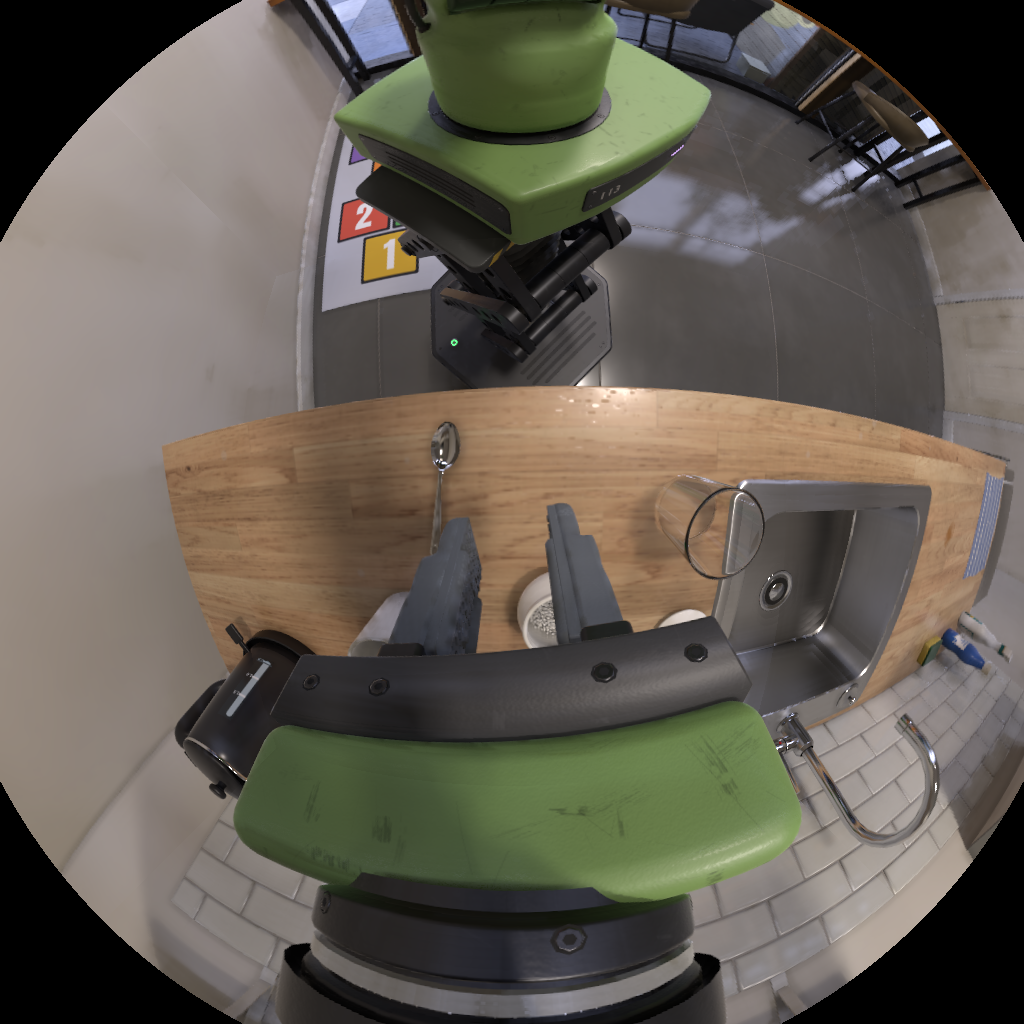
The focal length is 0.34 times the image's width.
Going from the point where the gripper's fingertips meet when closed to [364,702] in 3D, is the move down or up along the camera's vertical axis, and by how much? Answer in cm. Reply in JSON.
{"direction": "down", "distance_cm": 2.5}

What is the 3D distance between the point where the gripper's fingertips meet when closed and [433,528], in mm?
210

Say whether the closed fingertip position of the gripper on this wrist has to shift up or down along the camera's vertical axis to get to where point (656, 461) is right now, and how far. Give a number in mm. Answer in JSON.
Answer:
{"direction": "up", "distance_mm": 62}

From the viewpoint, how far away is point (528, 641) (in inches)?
12.15

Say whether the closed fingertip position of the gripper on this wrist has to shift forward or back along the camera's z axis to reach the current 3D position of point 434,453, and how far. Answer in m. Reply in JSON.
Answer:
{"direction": "forward", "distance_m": 0.171}

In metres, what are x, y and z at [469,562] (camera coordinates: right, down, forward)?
(-0.017, 0.020, 0.134)

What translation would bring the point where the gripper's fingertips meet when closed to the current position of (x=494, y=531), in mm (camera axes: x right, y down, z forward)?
(-18, 8, 196)

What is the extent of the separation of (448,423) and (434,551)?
0.433ft

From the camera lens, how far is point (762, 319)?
1.02 m

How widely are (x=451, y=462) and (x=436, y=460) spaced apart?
1.5 cm

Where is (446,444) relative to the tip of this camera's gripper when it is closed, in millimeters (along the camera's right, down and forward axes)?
(-63, -76, 173)

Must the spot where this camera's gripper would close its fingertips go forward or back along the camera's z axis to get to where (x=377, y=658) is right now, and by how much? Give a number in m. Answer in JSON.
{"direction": "back", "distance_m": 0.086}

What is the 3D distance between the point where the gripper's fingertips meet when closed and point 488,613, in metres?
0.25

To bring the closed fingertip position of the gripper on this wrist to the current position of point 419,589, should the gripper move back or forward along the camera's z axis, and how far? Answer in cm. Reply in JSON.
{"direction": "back", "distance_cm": 4.8}

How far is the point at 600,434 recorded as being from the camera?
31.9cm

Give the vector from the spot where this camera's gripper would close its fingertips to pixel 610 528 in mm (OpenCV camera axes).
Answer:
(99, 5, 191)

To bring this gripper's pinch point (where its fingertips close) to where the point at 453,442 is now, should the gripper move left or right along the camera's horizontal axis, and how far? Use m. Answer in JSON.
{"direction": "left", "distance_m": 0.056}

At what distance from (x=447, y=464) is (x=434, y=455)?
0.01 m

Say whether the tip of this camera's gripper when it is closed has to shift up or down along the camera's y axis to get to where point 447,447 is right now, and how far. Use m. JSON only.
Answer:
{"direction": "up", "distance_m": 0.073}

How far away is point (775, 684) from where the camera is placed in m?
0.48
